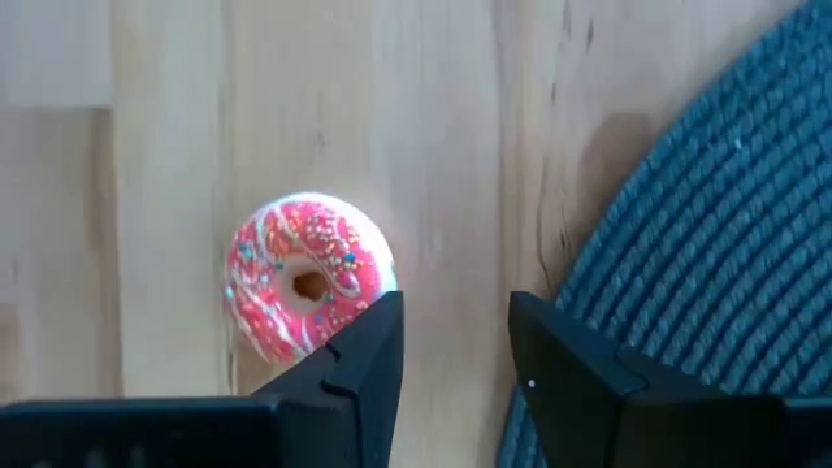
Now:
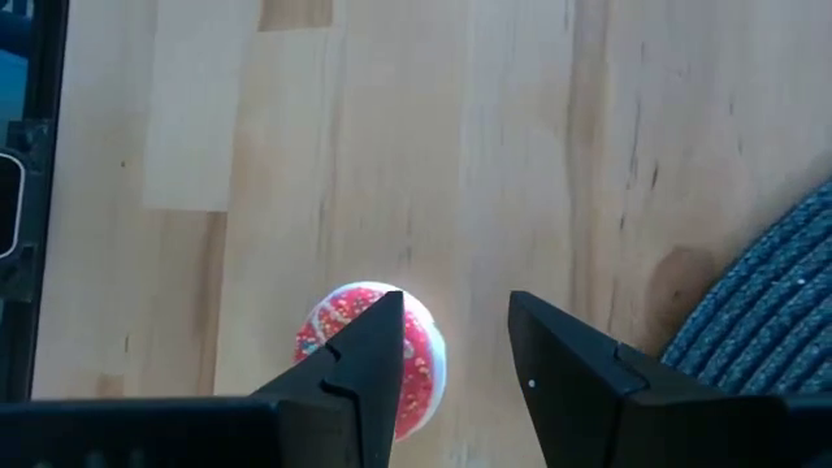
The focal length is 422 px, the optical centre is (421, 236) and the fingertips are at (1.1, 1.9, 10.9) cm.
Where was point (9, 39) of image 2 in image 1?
out of view
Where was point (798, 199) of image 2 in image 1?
[741, 53]
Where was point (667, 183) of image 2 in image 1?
[604, 42]
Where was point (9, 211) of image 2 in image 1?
out of view
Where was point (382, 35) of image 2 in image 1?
out of view
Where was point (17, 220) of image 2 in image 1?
out of view
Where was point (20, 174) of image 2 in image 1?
out of view
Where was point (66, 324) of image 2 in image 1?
out of view
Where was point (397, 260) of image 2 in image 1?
[309, 149]
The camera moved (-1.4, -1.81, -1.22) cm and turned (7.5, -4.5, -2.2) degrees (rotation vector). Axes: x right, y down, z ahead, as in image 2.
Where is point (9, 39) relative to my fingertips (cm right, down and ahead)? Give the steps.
Match in image 1: out of view, so can't triangulate
Depth by eye: about 18.8 cm
Right of the camera = (x - centre x) * depth / focal length = (9 - 421) * 18.8 / 422 = -18.4 cm
Down from the camera = (y - centre y) * depth / focal length = (39 - 236) * 18.8 / 422 = -8.8 cm
From the fingertips = (right, down, depth) - fingertips = (-18.4, -8.8, 18.8) - (1.1, 1.9, 10.9) = (-19.5, -10.7, 7.9) cm
Between the fingers? no
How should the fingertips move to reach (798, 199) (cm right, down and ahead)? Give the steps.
Match in image 1: (741, 53)
Lens distortion: small
Corrected for the turn = (741, 53) rotated by (-7.5, 4.5, 2.2) degrees = (786, 119)
Parallax in y = 119 - 199 = -80 px
Pixels from centre = 119 - 236 = -117 px
Depth = (focal length * move down - pixels from centre * move ahead) / parallax = (422 * (-1.81) - (-117) * (-1.22)) / (-80) = (-763.82 - 142.74) / (-80) = -906.56 / (-80) = 11.3 cm
Right of the camera = (x - centre x) * depth / focal length = (798 - 421) * 11.3 / 422 = 10.1 cm
Down from the camera = (y - centre y) * depth / focal length = (199 - 236) * 11.3 / 422 = -1.0 cm
From the fingertips = (right, down, depth) - fingertips = (10.1, -1.0, 11.3) - (1.1, 1.9, 10.9) = (9.0, -2.9, 0.4) cm
Between the fingers? no
